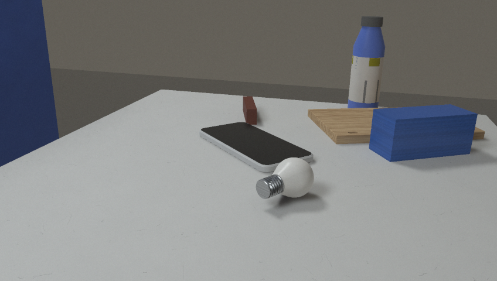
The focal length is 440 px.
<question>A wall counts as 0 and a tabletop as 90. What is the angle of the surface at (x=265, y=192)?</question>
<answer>around 0 deg</answer>
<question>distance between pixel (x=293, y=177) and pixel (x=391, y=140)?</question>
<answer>around 6.0 in</answer>
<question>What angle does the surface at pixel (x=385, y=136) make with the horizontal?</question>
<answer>around 90 deg</answer>
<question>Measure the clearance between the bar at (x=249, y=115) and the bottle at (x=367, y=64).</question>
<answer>around 5.8 in</answer>
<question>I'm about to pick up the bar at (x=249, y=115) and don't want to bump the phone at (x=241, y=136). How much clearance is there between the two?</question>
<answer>around 0.6 in</answer>
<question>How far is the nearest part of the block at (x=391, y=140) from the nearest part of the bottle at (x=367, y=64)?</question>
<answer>around 5.4 in</answer>
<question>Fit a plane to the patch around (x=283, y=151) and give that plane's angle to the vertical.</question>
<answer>around 90 deg</answer>
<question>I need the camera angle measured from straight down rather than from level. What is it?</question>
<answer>around 71 deg</answer>
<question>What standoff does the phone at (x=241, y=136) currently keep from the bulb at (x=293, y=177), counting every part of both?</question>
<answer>around 1.4 in</answer>
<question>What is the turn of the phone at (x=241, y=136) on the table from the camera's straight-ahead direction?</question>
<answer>around 34 deg</answer>
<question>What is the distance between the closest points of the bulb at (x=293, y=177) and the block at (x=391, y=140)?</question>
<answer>around 4.8 in</answer>
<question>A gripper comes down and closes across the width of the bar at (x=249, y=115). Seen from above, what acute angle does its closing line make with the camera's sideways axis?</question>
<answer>around 5 deg</answer>
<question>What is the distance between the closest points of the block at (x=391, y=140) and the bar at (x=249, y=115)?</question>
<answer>around 6.0 in</answer>
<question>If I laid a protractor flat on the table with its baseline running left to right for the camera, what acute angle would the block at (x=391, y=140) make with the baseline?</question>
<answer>around 17 deg</answer>
